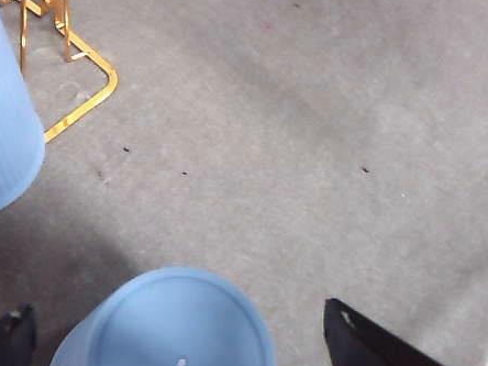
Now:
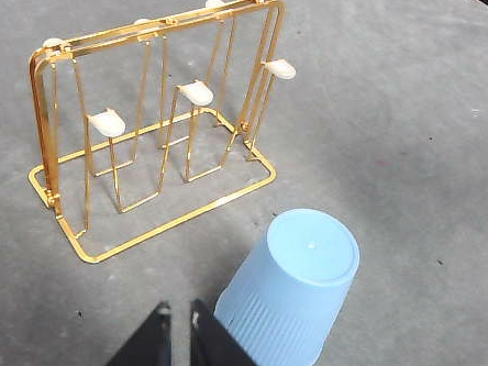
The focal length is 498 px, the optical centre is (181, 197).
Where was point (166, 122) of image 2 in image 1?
out of view
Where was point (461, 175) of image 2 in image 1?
[372, 26]
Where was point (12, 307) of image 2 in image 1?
out of view
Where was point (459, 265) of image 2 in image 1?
[390, 167]
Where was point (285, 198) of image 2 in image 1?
[138, 117]
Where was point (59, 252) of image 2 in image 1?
out of view
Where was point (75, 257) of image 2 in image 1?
out of view
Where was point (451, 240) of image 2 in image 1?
[374, 131]
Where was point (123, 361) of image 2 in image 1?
on the gripper
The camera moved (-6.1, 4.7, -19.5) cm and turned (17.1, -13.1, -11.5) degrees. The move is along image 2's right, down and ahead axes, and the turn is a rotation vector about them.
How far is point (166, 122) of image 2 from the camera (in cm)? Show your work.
Match in image 1: out of view, so can't triangulate
Estimated depth ≈ 56.7 cm
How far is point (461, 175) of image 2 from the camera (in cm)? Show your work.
Match in image 1: (372, 26)
Lens distortion: small
Without the rotation = (372, 26) rotated by (-17.1, 13.1, 11.5) degrees = (524, 225)
Disparity in x = 524 - 461 = 63 px
Pixels from centre = 524 - 181 = 343 px
Depth = (focal length · move right - pixels from centre · move ahead) / disparity = (498 · (-6.1) - 343 · (-19.5)) / 63 = (-3037.8 - (-6688.5)) / 63 = 3650.7 / 63 = 57.9 cm
